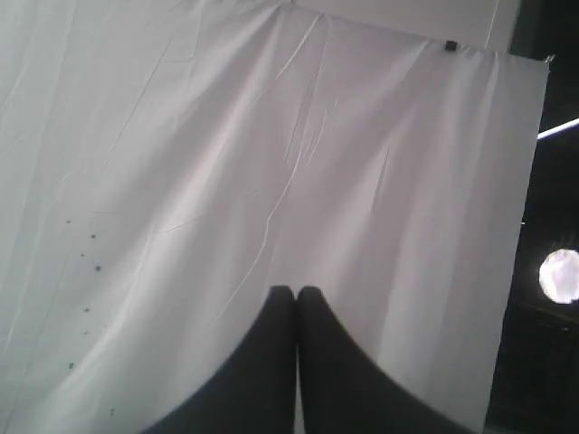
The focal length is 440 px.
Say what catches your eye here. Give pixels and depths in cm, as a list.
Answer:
- white curtain [226, 163]: 75.8 cm

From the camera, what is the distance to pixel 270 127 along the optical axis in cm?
77.1

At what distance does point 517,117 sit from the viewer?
781 mm

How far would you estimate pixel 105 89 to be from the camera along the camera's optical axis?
77.9 centimetres

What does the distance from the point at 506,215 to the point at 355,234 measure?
253 mm

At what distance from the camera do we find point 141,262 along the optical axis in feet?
2.440

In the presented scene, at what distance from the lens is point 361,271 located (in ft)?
2.399

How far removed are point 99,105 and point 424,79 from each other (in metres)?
0.566

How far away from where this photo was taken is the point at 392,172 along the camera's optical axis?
75.6 cm

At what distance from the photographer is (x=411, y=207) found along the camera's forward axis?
2.453ft

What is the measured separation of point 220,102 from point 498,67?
49.3 cm

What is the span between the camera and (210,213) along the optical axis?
74.6 centimetres

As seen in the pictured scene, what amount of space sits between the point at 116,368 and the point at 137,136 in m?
0.380

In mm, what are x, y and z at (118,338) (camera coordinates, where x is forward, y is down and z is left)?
(724, 230, 274)

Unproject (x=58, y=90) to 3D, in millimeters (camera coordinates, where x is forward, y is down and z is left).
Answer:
(776, -181, 398)
